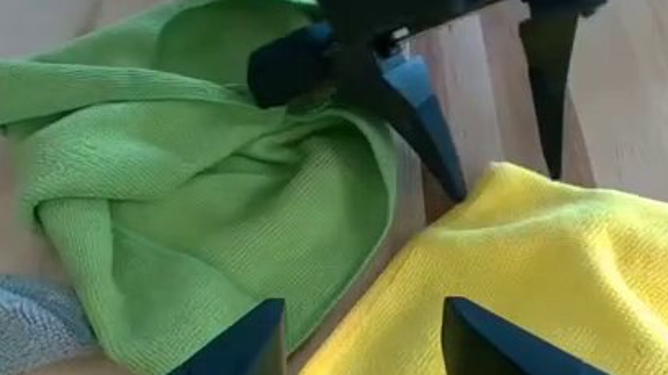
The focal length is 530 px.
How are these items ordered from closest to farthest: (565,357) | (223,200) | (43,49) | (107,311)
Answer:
(565,357) → (107,311) → (223,200) → (43,49)

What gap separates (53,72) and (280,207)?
0.434 ft

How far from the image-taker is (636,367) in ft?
0.631

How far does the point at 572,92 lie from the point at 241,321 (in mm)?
272

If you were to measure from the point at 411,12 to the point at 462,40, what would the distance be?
148 mm

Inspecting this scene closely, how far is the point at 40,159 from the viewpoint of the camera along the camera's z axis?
23.1cm

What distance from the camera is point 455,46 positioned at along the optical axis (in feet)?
1.061

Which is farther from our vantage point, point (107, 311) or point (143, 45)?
point (143, 45)

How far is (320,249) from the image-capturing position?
24.6 centimetres

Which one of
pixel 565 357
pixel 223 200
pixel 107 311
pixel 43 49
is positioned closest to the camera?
pixel 565 357

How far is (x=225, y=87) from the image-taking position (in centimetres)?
27.4

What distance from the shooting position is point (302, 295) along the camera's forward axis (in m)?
0.234

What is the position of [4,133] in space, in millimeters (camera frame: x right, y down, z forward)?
(-175, -29, 278)

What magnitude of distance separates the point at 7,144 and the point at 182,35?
11.0cm

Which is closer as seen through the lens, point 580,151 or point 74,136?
point 74,136

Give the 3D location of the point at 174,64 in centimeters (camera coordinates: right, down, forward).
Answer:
(-8.8, -6.7, 29.6)

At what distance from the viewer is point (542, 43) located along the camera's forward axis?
235 mm

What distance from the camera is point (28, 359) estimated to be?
210 mm

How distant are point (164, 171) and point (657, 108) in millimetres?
266

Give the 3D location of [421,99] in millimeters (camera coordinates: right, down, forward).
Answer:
(38, -38, 238)

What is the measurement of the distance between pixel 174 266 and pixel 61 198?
57mm

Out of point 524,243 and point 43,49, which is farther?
point 43,49

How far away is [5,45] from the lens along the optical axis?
0.315 m
